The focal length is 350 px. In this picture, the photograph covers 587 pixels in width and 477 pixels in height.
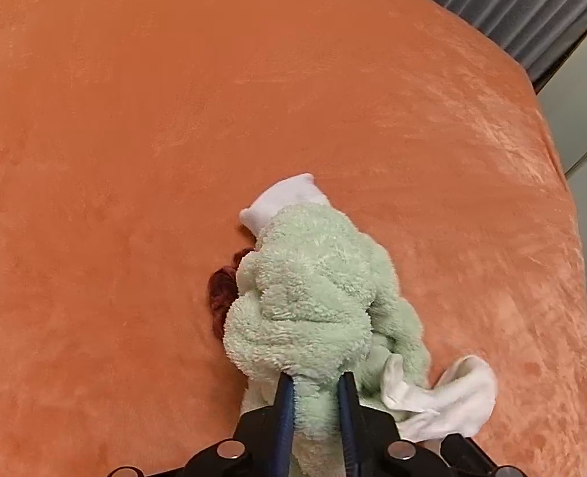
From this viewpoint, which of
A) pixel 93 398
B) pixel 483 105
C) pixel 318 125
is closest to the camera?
pixel 93 398

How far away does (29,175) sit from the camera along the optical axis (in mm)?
230

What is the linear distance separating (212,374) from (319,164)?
21.2cm

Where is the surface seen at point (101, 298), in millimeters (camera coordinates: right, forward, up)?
(-127, 204, -35)

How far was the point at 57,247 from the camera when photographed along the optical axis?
211 millimetres

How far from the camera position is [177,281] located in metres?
0.228

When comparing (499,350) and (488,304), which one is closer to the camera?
(499,350)

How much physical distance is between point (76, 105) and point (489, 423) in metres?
0.484

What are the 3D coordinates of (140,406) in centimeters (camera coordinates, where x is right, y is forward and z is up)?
(-9.4, 17.9, -9.6)

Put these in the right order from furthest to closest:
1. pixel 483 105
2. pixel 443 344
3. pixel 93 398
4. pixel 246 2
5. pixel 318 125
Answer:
1. pixel 483 105
2. pixel 246 2
3. pixel 318 125
4. pixel 443 344
5. pixel 93 398

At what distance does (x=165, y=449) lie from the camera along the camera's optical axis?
17.0cm

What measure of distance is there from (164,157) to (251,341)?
0.660 feet

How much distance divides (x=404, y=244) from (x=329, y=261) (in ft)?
0.614

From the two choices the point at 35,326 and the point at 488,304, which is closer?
the point at 35,326

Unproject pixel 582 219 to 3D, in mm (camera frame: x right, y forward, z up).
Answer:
(1460, 1362, 159)

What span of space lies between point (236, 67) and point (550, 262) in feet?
1.561

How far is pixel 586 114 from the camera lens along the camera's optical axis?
1.341 metres

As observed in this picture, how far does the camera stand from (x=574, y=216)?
0.510m

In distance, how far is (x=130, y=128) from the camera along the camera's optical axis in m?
0.283

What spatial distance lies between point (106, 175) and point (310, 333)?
218 millimetres

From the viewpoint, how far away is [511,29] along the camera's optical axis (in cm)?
125.6

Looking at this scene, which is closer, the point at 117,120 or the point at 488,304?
the point at 117,120

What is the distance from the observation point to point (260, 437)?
0.290 feet
